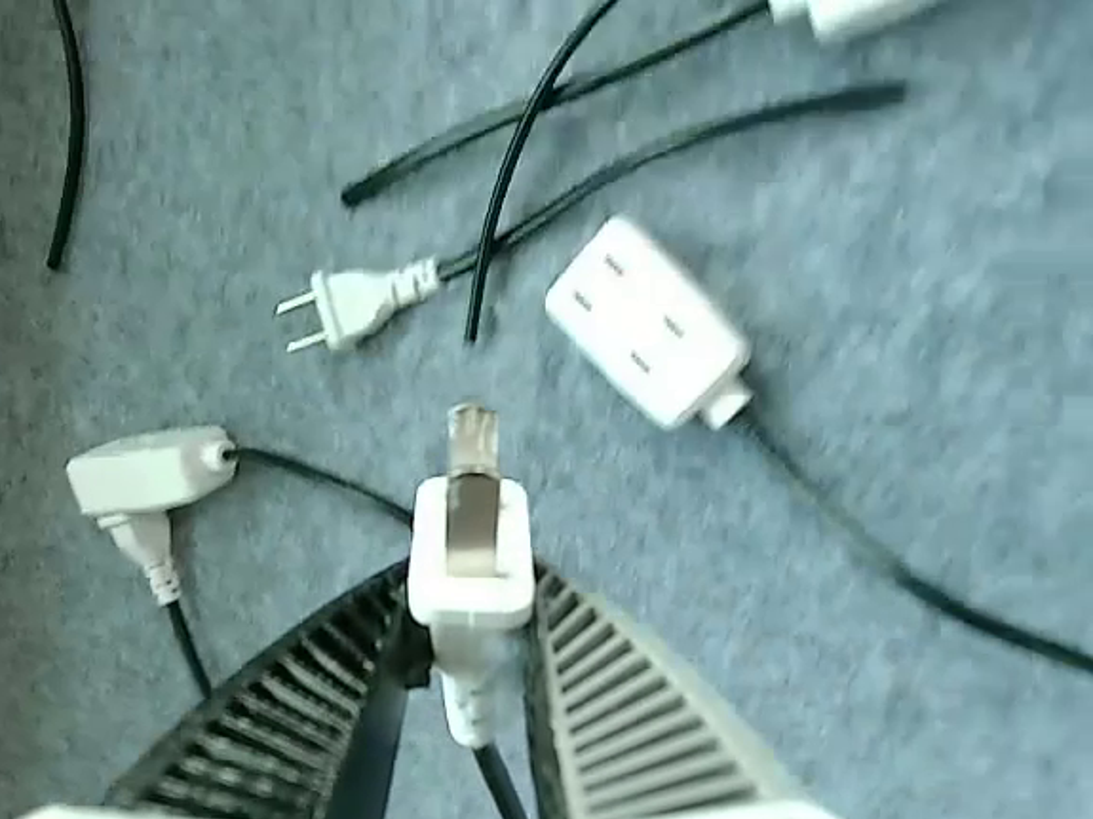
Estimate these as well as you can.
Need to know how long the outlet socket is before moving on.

59 mm

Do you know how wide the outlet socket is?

32 mm

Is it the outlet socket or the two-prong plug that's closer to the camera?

the two-prong plug

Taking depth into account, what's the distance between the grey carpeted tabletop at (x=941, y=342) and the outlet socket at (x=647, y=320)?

70 mm

